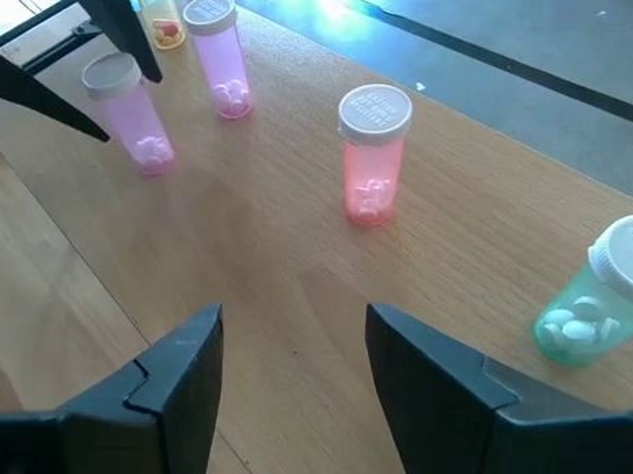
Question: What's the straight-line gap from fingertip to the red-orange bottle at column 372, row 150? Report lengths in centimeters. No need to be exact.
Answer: roughly 8 cm

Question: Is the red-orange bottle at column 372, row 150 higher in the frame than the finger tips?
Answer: Yes.

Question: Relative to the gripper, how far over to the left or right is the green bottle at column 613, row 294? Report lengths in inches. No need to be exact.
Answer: Close to 3 in to the right.

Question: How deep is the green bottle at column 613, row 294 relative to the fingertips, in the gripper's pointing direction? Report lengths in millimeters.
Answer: 13 mm forward.

